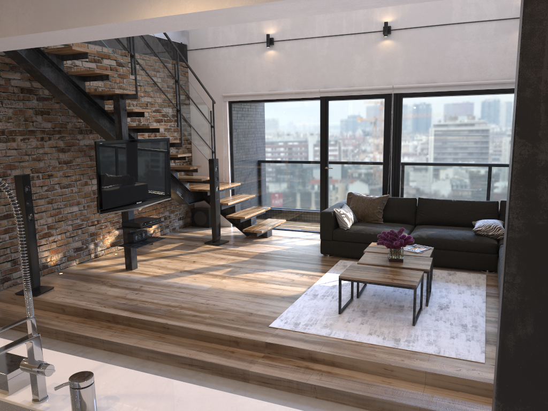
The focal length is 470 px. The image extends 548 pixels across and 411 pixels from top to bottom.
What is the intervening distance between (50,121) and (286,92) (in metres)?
3.28

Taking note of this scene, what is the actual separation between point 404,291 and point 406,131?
273 centimetres

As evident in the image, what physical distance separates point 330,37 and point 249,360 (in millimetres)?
4858

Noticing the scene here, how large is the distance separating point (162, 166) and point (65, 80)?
4.60ft

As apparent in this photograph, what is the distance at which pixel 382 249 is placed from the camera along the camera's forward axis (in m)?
4.94

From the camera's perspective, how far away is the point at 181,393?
167 centimetres

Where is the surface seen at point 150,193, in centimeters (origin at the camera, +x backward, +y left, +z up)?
(-555, 145, 22)

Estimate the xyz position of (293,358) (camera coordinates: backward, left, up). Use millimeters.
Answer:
(-3577, -147, -1097)

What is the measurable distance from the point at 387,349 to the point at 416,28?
14.8 ft

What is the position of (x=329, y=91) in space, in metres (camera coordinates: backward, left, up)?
(-6.82, -0.80, 1.74)

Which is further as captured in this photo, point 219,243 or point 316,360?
point 219,243

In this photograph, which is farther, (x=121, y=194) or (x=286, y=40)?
(x=286, y=40)

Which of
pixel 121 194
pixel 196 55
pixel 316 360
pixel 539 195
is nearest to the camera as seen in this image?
pixel 539 195

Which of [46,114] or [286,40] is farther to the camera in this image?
[286,40]

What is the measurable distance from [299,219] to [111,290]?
3.37m

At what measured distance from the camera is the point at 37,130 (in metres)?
5.20

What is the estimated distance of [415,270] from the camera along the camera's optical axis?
4268mm

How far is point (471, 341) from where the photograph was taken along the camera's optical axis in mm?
3591

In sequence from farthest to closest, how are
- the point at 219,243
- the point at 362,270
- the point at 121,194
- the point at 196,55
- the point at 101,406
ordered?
the point at 196,55, the point at 219,243, the point at 121,194, the point at 362,270, the point at 101,406

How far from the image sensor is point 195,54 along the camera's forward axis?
7614 millimetres

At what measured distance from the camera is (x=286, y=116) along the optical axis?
7238mm

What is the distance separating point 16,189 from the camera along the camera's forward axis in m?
4.64

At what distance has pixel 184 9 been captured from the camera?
8.17 ft
